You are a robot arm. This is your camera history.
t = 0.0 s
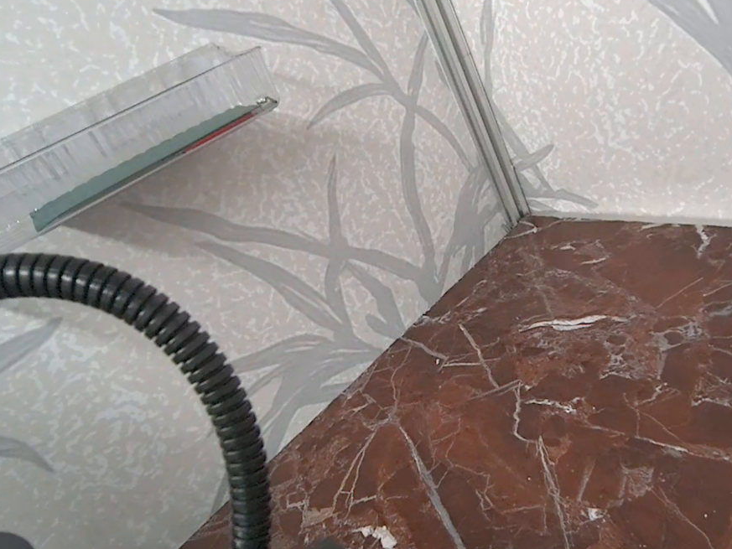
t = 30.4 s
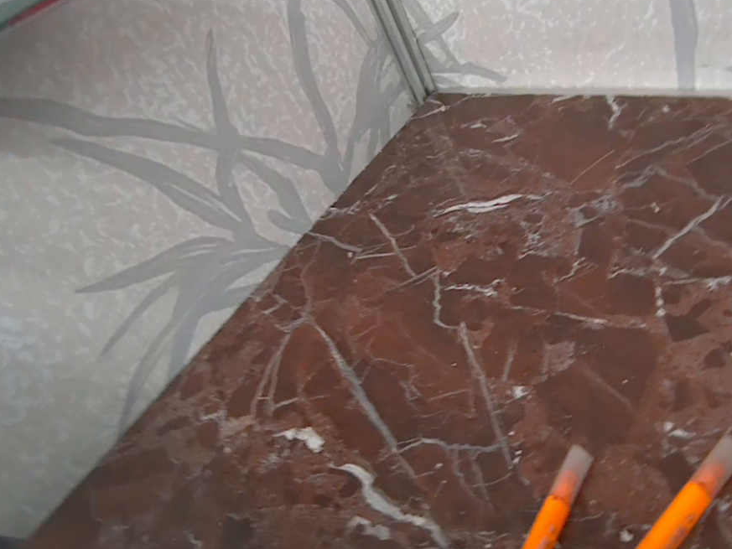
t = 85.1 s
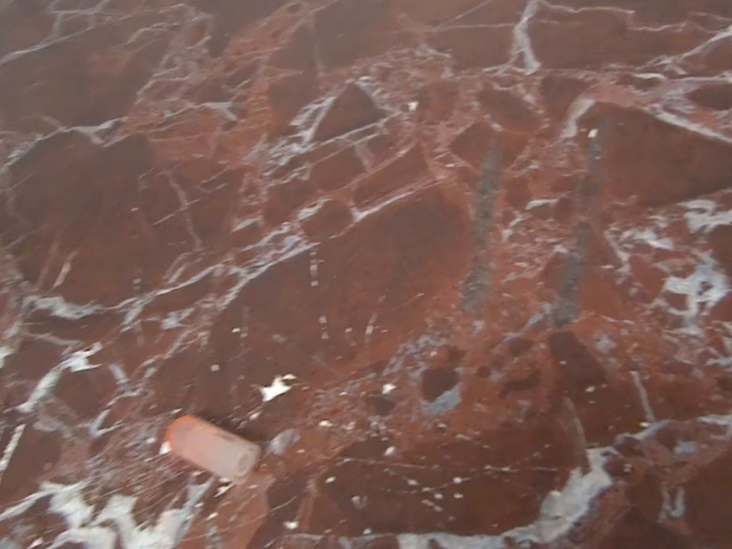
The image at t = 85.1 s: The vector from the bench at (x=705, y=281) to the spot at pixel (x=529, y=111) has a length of 12.6 centimetres.
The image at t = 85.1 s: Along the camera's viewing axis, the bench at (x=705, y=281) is 22.5 centimetres out.
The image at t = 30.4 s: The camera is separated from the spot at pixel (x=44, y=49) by 58.0 centimetres.
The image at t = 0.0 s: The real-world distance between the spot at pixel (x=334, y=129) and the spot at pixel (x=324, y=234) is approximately 12.9 centimetres.
